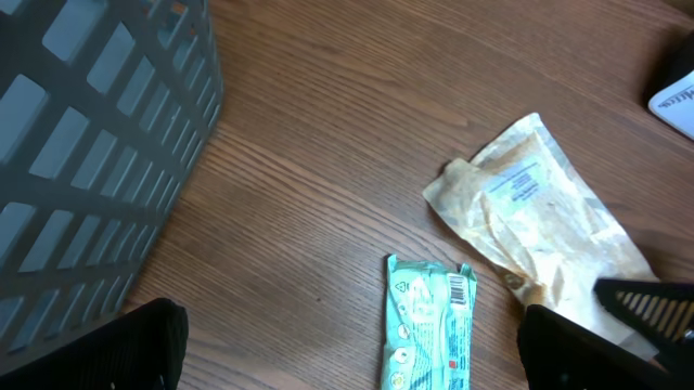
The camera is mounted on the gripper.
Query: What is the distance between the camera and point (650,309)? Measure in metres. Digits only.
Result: 0.261
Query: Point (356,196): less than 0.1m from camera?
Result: No
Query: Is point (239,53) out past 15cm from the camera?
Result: Yes
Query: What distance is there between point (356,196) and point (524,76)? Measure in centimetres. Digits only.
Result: 22.5
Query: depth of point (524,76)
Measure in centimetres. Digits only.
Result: 37.1
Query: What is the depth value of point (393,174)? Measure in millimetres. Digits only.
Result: 334
